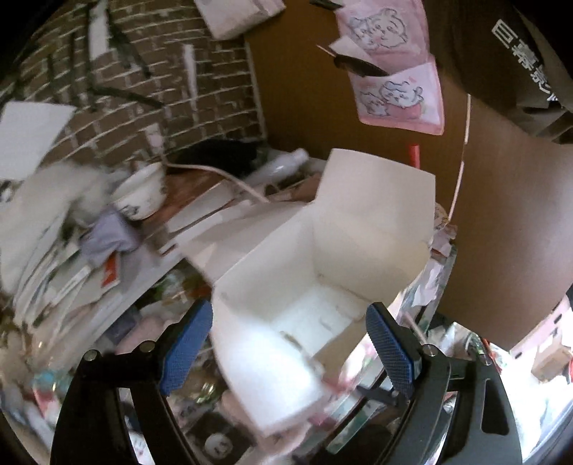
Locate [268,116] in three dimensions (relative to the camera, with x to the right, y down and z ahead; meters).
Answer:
(-0.058, -0.402, 0.610)

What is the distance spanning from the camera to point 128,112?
1.283 ft

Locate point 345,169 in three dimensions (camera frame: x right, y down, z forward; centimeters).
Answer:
(6.6, -8.4, 23.0)

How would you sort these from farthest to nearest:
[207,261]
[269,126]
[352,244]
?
[269,126] > [352,244] > [207,261]

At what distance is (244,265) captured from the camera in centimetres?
22.0

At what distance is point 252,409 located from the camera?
14.3 centimetres

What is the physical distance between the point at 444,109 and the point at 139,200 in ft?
1.782

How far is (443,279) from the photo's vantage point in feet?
1.132

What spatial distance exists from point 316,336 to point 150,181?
337mm

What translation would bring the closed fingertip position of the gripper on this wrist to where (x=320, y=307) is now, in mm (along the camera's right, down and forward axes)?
(50, 59, 185)

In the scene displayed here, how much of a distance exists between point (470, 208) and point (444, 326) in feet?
2.113

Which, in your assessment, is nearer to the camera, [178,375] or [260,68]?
[178,375]

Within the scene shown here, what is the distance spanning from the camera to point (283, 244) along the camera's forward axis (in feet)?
0.830

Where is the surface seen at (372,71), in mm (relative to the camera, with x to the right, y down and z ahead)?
(137, -275, 249)

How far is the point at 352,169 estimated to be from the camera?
8.85 inches

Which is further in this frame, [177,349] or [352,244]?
[352,244]

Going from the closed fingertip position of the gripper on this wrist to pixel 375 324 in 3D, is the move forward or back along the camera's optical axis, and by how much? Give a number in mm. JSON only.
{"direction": "back", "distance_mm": 31}

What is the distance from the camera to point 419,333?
0.863 feet

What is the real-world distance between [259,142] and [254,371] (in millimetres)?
716

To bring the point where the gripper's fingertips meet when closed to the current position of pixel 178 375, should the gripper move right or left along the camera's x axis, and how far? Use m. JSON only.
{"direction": "left", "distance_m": 0.043}

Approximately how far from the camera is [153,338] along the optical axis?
0.284 m

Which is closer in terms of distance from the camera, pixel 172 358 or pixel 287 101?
pixel 172 358

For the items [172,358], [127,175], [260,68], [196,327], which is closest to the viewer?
[172,358]

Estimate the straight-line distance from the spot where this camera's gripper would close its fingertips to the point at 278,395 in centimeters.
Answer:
7.4

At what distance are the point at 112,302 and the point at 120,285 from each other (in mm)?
33

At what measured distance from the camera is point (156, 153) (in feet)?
1.621

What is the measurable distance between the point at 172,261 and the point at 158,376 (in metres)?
0.286
